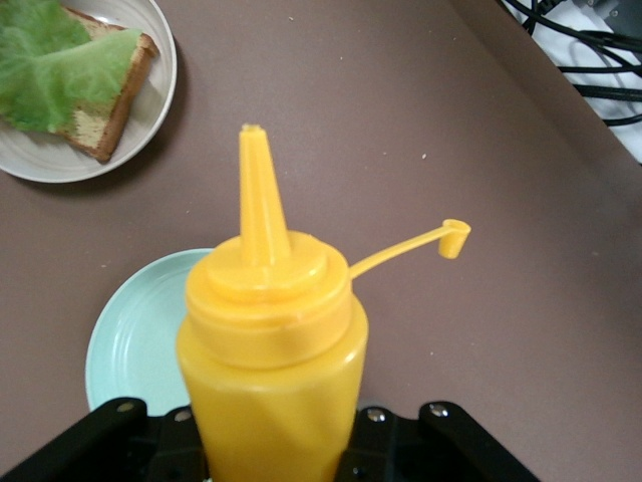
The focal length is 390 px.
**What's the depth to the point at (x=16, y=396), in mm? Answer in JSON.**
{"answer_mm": 337}

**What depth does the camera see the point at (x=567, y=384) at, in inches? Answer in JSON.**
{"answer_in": 13.1}

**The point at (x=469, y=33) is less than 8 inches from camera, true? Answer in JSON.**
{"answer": false}

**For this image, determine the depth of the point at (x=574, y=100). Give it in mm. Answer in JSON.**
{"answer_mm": 352}

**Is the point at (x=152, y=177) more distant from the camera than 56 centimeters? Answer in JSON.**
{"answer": false}

